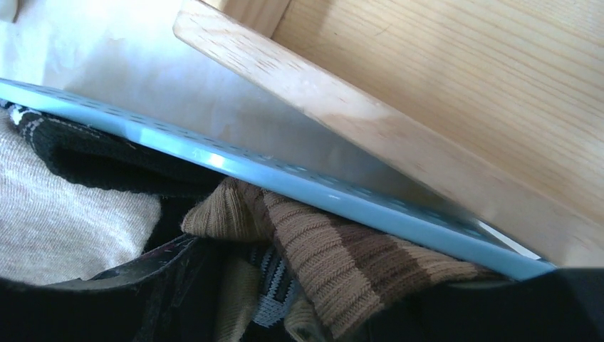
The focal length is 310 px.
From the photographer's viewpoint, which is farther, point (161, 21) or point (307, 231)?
point (161, 21)

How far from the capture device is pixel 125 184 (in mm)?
106

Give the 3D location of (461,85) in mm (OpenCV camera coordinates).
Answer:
(69, -38, 132)

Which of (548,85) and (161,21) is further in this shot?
(161,21)

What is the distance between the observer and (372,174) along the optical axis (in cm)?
15.1

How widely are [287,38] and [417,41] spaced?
6.0cm

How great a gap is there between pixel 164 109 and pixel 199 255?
0.114m

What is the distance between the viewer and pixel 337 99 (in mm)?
101

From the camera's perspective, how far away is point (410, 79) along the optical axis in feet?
0.451

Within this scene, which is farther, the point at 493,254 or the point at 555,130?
the point at 555,130

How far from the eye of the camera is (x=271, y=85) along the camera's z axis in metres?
0.106

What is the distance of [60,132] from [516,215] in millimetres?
138

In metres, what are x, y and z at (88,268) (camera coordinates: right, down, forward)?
(-0.096, 0.043, 0.137)

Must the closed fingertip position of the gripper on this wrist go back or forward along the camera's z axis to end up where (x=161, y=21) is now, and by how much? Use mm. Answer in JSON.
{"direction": "forward", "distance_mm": 24}

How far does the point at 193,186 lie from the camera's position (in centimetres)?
11.4

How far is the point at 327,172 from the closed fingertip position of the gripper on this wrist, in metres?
0.028

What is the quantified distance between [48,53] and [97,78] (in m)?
0.042

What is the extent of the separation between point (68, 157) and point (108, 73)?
0.378 feet

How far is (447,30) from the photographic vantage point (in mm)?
131

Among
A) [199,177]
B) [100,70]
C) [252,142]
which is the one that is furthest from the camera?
[100,70]

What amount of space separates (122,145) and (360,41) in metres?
0.108

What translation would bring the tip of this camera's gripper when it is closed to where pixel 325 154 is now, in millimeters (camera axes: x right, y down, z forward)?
(16, -30, 7)

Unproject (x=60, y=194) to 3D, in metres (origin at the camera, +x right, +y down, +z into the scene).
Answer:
(-0.098, 0.009, 0.124)

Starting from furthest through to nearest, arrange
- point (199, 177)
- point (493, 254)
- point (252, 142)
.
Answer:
point (252, 142) > point (199, 177) > point (493, 254)

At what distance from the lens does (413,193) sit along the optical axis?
14.7cm

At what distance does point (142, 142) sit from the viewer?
8.8 centimetres

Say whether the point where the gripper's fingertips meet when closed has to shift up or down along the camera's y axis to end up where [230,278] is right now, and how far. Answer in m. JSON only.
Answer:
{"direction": "down", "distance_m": 0.018}
